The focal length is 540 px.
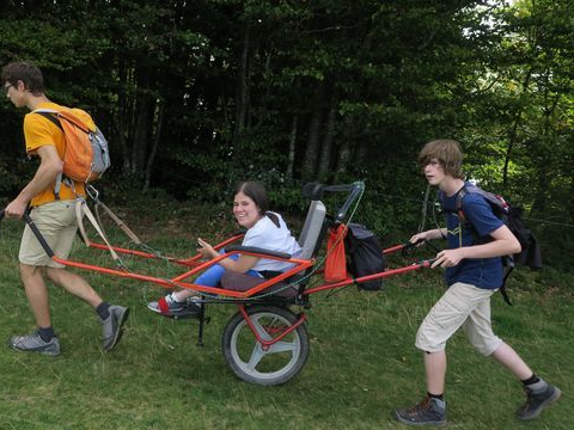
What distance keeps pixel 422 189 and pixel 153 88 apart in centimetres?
512

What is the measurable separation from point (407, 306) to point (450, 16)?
13.9 feet

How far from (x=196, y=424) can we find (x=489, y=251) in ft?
6.43

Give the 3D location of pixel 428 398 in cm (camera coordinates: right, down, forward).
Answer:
(91, 119, 353)

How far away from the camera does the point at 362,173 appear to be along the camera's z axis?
8.69 m

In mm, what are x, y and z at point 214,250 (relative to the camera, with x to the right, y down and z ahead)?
(-499, 243, 3696)

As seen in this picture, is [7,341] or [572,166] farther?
[572,166]

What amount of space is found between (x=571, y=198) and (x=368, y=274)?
21.7 ft

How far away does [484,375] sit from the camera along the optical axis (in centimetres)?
449

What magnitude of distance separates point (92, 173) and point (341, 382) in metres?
2.34

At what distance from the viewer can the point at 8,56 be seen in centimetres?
733

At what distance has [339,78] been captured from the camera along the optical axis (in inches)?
327

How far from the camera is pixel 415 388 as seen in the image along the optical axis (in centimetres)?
412

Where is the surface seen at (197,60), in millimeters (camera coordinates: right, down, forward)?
(-1518, -2634, 9121)

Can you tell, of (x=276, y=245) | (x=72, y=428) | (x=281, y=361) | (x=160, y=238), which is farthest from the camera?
(x=160, y=238)

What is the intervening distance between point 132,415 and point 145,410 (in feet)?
0.31

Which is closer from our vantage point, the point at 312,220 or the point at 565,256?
the point at 312,220

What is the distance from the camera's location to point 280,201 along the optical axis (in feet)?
27.7

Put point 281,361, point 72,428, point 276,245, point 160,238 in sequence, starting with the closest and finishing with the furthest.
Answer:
point 72,428
point 276,245
point 281,361
point 160,238

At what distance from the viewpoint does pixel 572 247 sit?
8.67m

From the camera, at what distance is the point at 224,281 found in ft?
11.4

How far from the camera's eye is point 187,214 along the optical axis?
9051 mm

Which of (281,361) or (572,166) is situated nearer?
(281,361)
